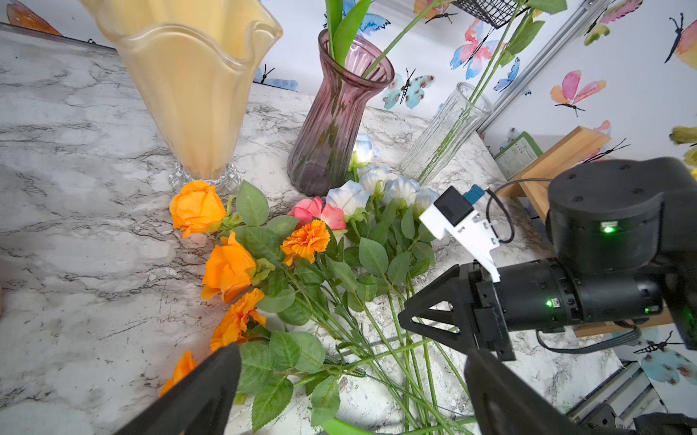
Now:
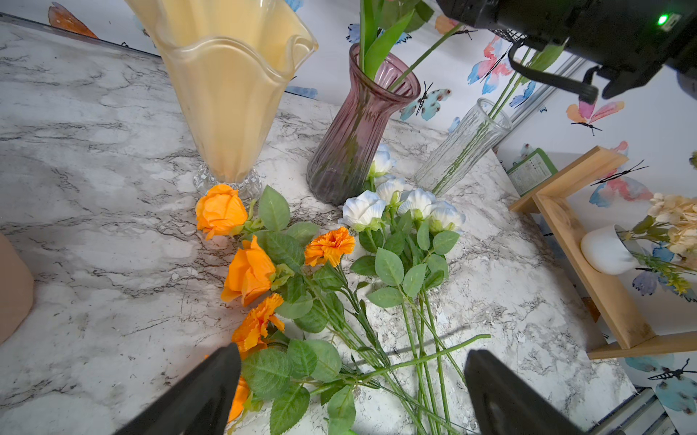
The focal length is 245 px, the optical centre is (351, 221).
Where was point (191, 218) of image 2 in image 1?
[168, 217]
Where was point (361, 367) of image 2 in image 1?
[346, 357]
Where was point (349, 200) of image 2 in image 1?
[331, 191]
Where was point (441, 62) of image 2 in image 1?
[422, 48]
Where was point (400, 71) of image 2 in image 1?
[374, 56]
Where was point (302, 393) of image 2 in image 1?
[285, 385]
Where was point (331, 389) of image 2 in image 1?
[316, 380]
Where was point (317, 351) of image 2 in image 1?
[300, 343]
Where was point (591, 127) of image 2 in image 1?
[574, 108]
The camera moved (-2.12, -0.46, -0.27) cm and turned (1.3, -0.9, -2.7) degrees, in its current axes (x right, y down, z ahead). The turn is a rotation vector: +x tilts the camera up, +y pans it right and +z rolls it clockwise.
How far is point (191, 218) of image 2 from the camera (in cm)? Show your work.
In image 1: (168, 217)
Lens distortion: small
With the camera's turn undone = (168, 217) rotated by (-1.3, 0.9, 2.7) degrees = (174, 214)
Parallax in x = 174 - 191 = -17 px
Pixels from centre = 174 - 351 = -177 px
Depth = (focal length × move right - pixels from centre × move ahead) / parallax = (245 × (-2.12) - (-177) × (-0.27)) / (-17) = (-519.4 - 47.79) / (-17) = -567.19 / (-17) = 33.4 cm
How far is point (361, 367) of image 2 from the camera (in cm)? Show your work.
In image 1: (346, 357)
Lens distortion: small, but non-square pixels can throw off triangulation
Estimated depth ≈ 32.5 cm
